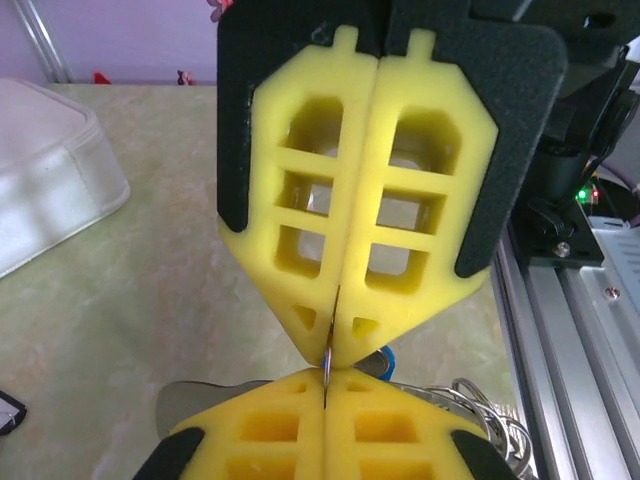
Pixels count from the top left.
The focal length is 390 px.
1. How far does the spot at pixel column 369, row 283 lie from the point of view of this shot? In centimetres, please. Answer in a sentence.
Looking through the camera, the spot at pixel column 369, row 283 is about 7.6 centimetres away.
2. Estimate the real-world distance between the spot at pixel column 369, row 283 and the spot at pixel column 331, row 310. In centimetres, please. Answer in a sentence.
The distance separating the spot at pixel column 369, row 283 and the spot at pixel column 331, row 310 is roughly 0.9 centimetres.
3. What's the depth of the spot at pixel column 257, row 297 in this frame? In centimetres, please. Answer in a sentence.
The camera sees the spot at pixel column 257, row 297 at a depth of 33.0 centimetres.
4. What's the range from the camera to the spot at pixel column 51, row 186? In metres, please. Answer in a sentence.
Looking through the camera, the spot at pixel column 51, row 186 is about 0.356 metres away.
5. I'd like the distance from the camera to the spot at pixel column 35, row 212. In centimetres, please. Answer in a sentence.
Along the camera's viewing axis, the spot at pixel column 35, row 212 is 35.4 centimetres out.
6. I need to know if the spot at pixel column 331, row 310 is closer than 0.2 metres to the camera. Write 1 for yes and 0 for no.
1
